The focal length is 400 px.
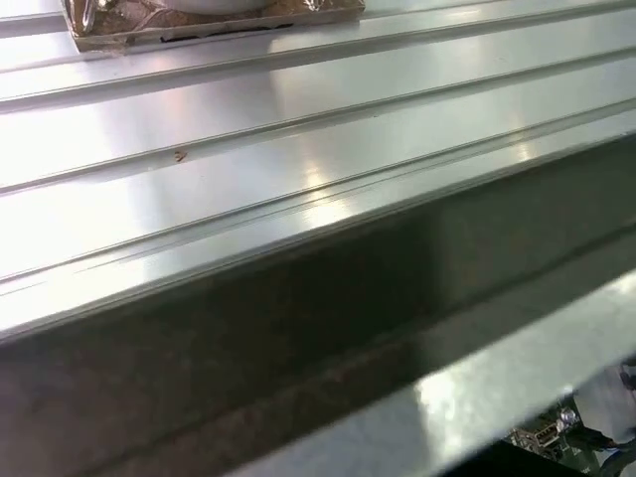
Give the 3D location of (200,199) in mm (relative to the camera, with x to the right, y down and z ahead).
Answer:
(-57, -22, 196)

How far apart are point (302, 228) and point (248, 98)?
76 millimetres

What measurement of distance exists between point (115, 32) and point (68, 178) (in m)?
0.07

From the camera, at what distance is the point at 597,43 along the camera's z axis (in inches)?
11.77

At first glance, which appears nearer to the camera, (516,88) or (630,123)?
(516,88)

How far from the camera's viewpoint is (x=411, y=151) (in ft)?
0.77

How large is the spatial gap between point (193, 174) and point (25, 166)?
0.07m

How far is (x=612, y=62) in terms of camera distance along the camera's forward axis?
0.30 metres

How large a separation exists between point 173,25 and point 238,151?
71 millimetres

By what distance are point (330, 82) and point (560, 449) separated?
0.23 m

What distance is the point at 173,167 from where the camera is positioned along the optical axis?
0.20 meters

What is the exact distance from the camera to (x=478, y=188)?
249 mm

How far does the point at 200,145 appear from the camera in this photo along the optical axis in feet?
0.66

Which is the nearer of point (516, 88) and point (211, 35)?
point (211, 35)

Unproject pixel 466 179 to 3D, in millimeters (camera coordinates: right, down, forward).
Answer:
(94, -39, 244)

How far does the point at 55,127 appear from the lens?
184 millimetres

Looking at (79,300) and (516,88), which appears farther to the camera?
(516,88)

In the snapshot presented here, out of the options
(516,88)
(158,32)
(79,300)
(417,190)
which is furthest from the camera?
(516,88)

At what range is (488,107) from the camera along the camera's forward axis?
25.8cm

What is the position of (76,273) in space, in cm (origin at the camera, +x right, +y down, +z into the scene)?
(-10.8, 1.4, 17.6)

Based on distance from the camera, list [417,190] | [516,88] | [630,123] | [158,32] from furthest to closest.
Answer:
1. [630,123]
2. [516,88]
3. [417,190]
4. [158,32]

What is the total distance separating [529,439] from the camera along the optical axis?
7.68 inches

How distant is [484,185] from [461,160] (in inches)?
0.88
